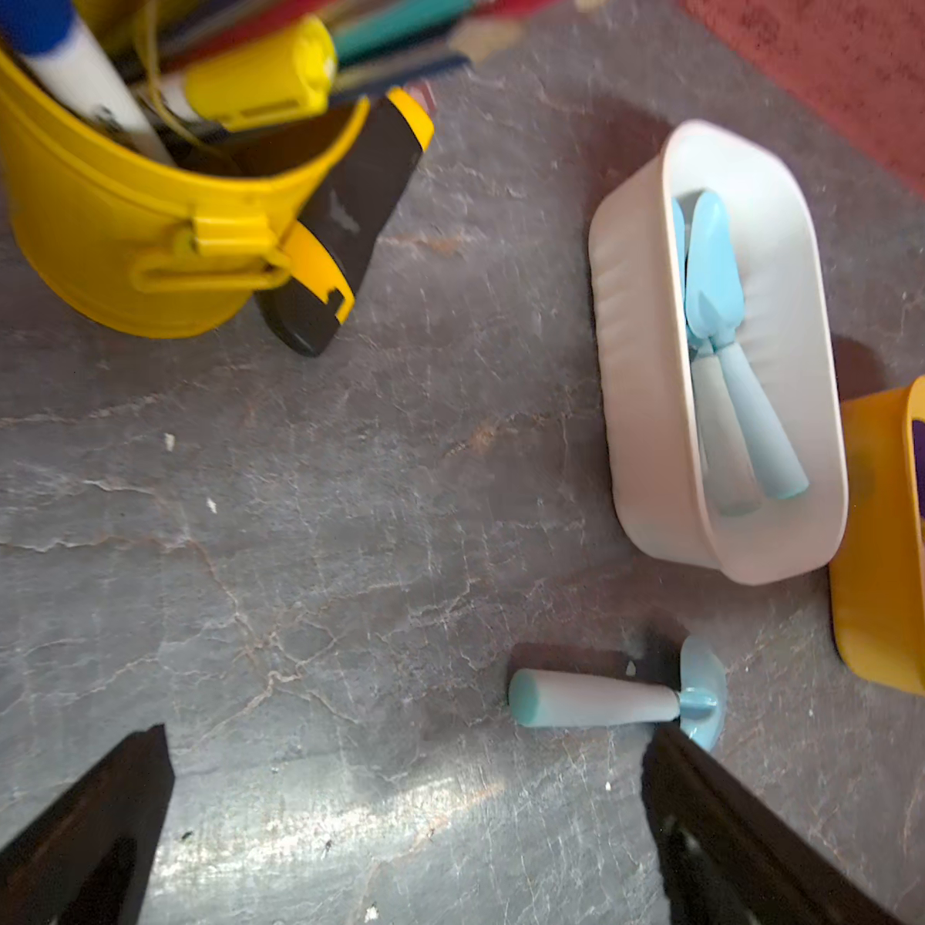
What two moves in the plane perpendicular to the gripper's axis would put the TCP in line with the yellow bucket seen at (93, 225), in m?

0.079 m left and 0.078 m up.

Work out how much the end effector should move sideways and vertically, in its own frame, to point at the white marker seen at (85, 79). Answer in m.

0.067 m left and 0.106 m up.

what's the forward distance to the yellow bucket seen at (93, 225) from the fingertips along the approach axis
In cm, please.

8.1 cm.

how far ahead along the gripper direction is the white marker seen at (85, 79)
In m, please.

0.071 m.

